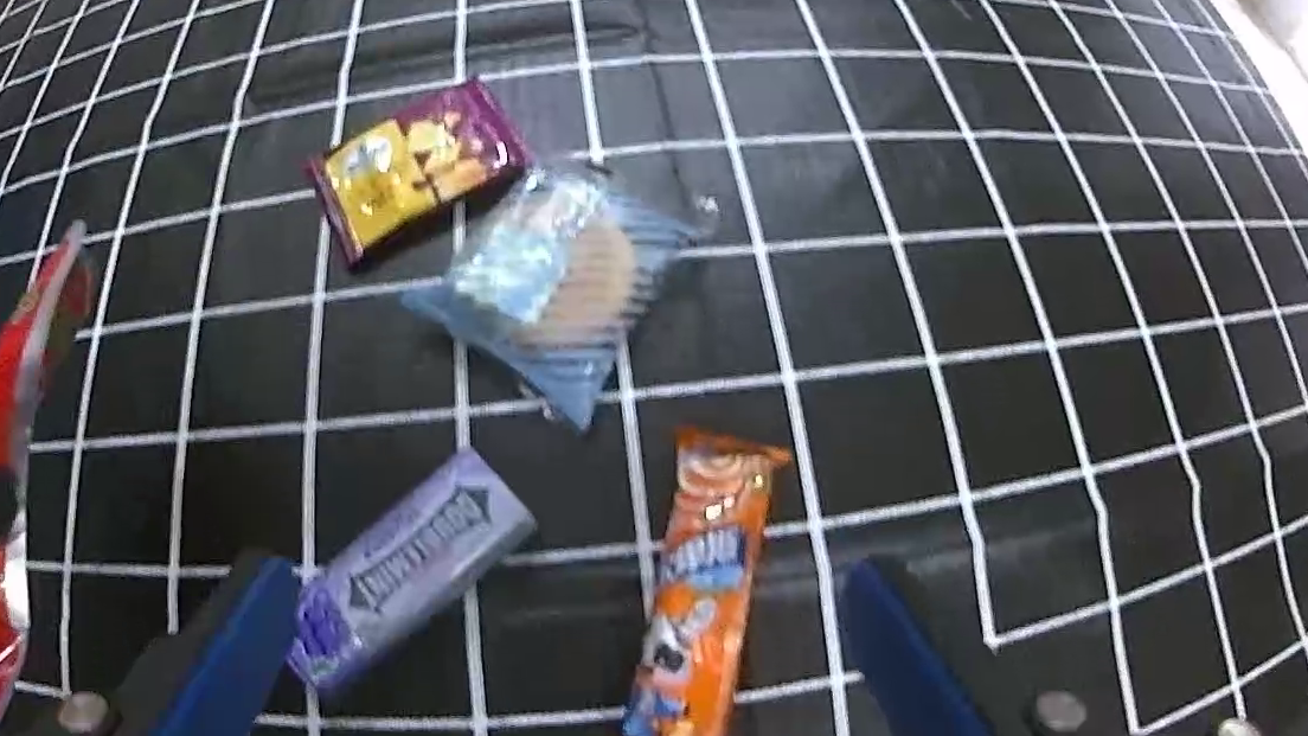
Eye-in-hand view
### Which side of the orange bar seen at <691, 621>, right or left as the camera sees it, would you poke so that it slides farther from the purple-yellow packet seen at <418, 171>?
left

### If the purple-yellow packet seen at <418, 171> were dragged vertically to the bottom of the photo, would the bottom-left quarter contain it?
yes

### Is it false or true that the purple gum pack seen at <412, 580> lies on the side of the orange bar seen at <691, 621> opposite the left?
false

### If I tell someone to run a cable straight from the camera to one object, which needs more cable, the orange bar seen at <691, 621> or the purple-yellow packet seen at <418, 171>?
the purple-yellow packet

